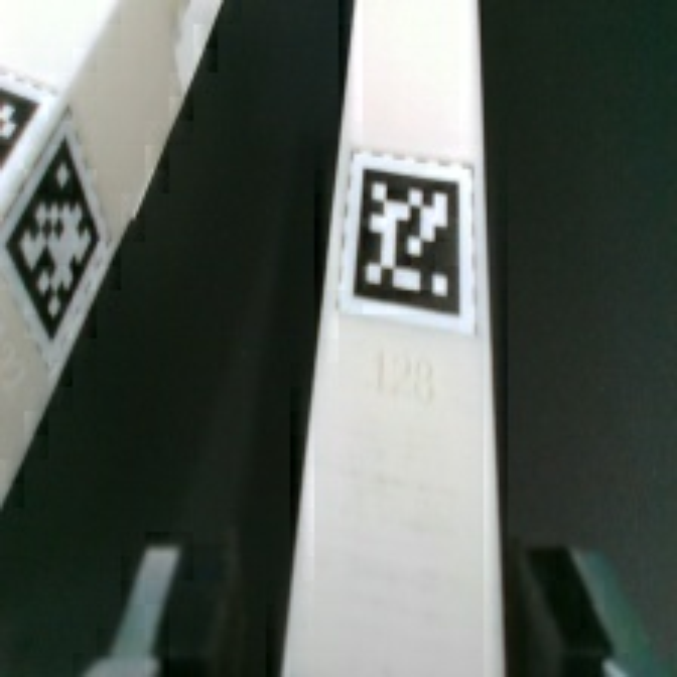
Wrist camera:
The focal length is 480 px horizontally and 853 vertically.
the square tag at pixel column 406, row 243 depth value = 9.4 centimeters.
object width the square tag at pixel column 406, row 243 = 2.5 centimeters.
